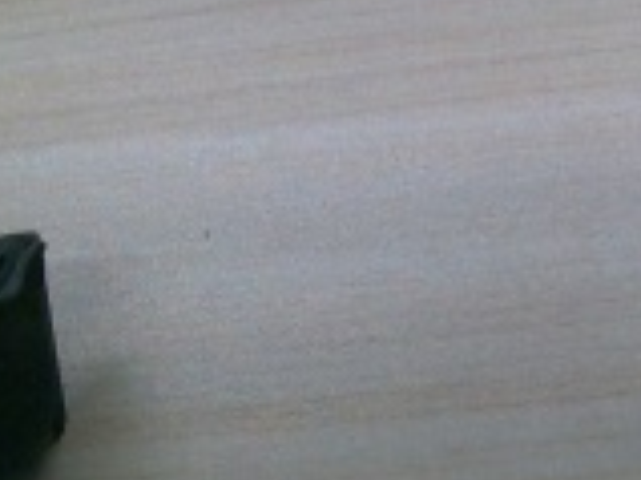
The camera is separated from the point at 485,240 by 10.6 centimeters.
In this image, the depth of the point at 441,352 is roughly 10.1 centimeters.
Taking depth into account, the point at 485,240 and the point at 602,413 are 2.5 centimeters apart.
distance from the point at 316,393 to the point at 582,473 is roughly 3.1 centimeters
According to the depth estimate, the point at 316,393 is 10.0 centimeters from the camera.
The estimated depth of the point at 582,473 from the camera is 9.4 centimeters.
